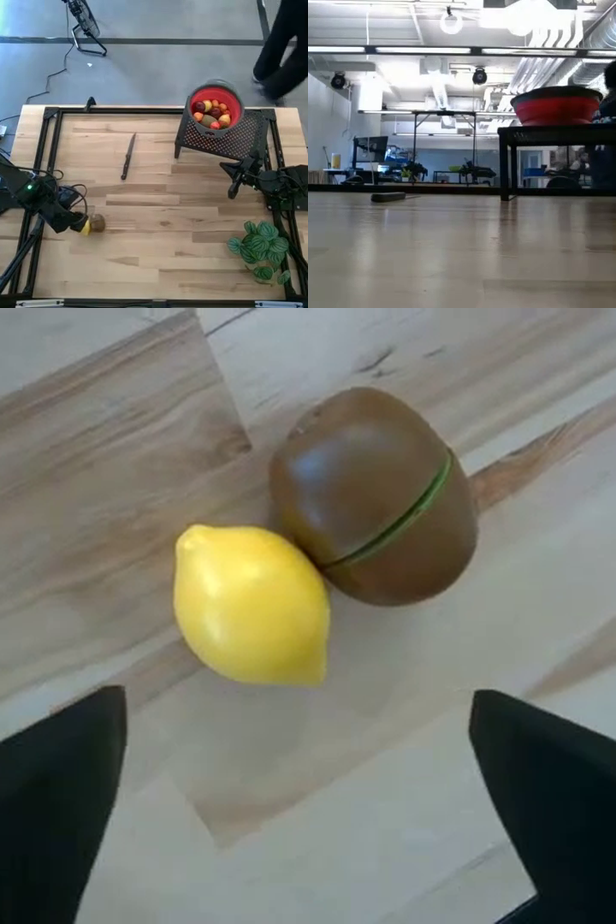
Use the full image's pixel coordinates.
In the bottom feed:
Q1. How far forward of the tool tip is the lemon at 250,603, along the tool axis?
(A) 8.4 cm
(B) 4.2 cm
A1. (B)

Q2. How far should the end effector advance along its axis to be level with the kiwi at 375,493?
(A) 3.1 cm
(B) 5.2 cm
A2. (B)

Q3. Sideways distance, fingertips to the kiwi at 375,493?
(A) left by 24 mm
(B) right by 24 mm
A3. (B)

